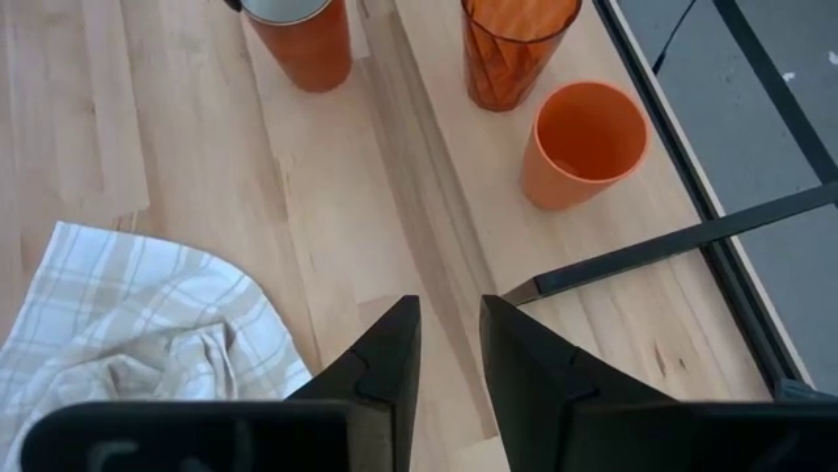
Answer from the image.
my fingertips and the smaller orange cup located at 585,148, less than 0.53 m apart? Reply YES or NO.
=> YES
